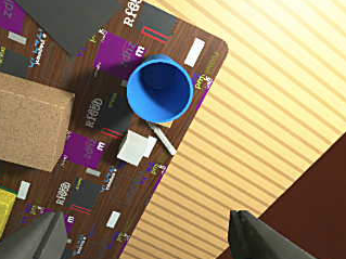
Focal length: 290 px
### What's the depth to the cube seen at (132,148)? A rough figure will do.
Depth: 431 millimetres.

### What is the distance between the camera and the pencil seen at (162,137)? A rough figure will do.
Depth: 454 millimetres.

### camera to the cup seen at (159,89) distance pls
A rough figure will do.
It's 424 millimetres away.

